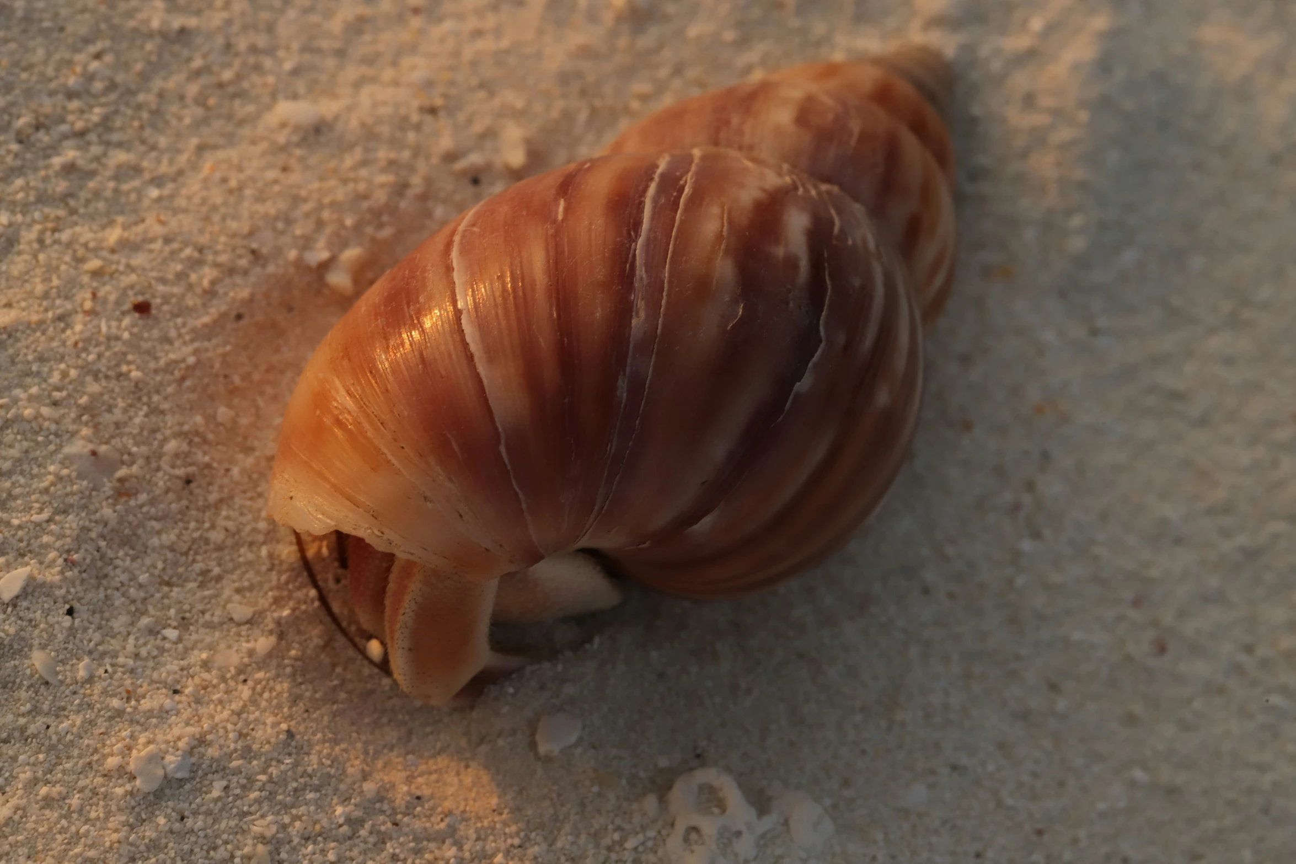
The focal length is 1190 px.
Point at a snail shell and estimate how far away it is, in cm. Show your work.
Pixel: (631, 369)
Endpoints: (352, 566), (948, 162)
Apparent size = sqrt((948 - 352)^2 + (566 - 162)^2) = 720 px
Physical size: about 5.5 cm
Depth = focal length * physical size / apparent size = 1190 * 5.5 / 720 = 9.1 cm
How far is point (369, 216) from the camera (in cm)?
11.3
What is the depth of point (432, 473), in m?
0.089
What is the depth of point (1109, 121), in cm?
12.2
